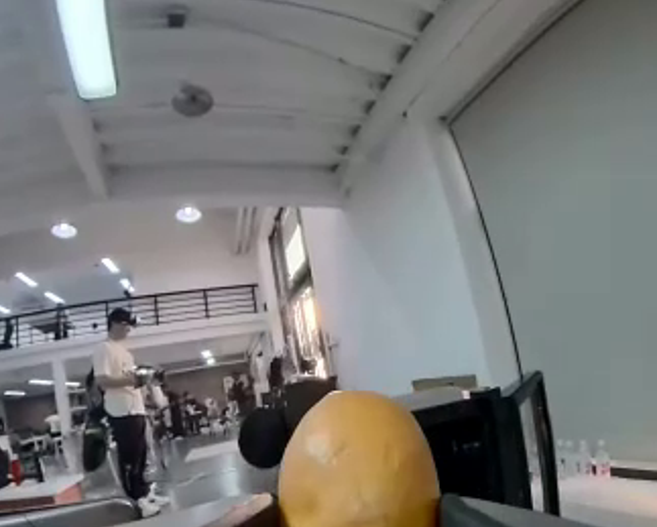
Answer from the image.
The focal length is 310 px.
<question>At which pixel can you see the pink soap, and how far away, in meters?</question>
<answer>I can't see the pink soap here.</answer>
